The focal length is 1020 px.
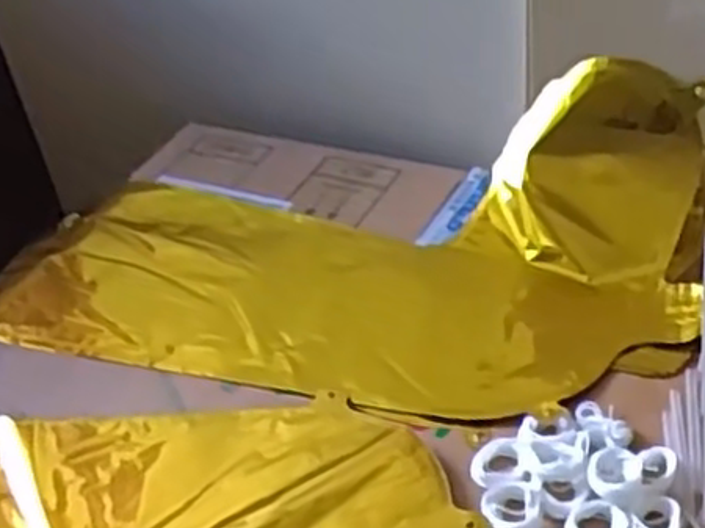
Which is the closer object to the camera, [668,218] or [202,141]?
[668,218]

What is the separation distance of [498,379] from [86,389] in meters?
0.214

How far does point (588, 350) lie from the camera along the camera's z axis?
52.4 centimetres

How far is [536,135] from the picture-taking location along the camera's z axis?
0.611 m

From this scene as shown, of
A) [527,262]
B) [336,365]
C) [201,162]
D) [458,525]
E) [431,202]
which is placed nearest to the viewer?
[458,525]

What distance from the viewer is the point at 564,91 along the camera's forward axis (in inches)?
23.93

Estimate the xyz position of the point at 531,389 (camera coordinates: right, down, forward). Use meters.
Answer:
(0.090, 0.063, 0.506)

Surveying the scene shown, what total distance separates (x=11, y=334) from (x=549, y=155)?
0.325m

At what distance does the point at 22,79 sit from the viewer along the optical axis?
95.5 cm

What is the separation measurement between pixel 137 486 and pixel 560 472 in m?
0.192

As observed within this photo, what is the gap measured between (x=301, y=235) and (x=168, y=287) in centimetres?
8.4

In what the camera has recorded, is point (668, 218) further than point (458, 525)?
Yes

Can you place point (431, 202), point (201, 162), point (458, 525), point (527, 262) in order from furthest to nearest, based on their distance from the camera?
point (201, 162), point (431, 202), point (527, 262), point (458, 525)

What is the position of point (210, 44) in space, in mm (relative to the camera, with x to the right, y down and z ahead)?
(-129, -201, 989)

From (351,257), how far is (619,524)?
24.0 cm

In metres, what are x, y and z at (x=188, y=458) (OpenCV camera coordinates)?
(-0.076, 0.091, 0.483)

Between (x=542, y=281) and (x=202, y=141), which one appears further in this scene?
(x=202, y=141)

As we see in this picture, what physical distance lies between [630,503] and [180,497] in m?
0.200

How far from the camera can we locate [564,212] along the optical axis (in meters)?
0.598

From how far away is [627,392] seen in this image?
49.2 centimetres

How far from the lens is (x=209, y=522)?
45.1 cm

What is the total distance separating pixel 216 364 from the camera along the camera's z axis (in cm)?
54.7

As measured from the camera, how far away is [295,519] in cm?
44.5
